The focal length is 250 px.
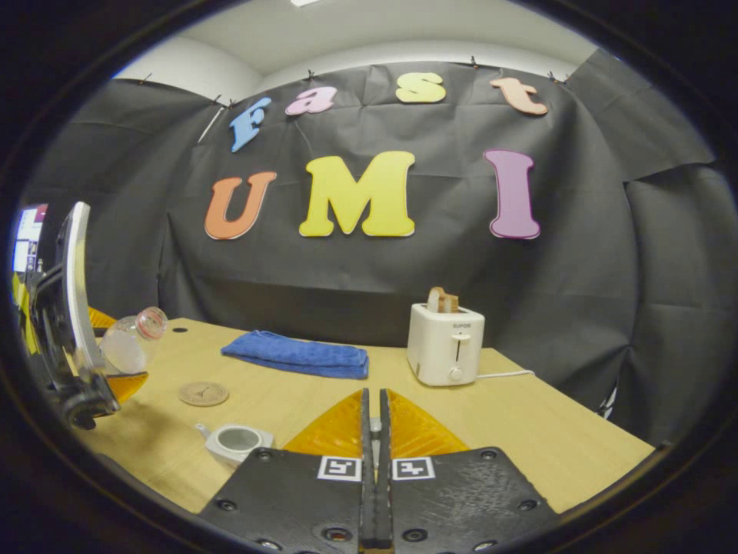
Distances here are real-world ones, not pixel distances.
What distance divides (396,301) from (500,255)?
0.32m

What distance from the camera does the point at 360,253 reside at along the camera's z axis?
68.7cm

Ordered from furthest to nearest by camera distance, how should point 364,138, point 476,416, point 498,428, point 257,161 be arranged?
point 257,161 > point 364,138 > point 476,416 > point 498,428

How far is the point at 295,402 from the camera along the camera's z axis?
0.35 metres

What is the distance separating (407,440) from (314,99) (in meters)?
1.25

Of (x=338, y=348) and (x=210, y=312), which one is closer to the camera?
(x=338, y=348)

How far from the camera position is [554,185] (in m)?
0.52

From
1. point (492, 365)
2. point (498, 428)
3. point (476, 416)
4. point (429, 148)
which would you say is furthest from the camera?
point (429, 148)

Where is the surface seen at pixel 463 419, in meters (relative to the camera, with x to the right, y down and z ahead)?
(0.148, 0.255, 0.306)

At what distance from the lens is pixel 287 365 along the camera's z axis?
0.49 metres

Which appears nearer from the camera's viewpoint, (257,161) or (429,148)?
(429,148)

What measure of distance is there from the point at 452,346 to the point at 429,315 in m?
0.08

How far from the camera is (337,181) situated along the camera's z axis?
2.383 ft

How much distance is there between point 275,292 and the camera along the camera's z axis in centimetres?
71.7

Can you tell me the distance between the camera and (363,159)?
71.4 centimetres

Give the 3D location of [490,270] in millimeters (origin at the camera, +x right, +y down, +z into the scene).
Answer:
(328, -21, 606)

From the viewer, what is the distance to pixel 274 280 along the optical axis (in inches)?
28.44

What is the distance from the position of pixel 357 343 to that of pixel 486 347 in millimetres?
386

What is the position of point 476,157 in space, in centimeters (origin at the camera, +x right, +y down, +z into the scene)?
(31.9, -41.3, 61.0)

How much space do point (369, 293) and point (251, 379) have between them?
39.5 centimetres

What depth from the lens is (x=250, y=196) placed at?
800 mm

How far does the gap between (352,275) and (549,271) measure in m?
0.56

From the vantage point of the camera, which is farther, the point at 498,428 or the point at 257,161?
the point at 257,161
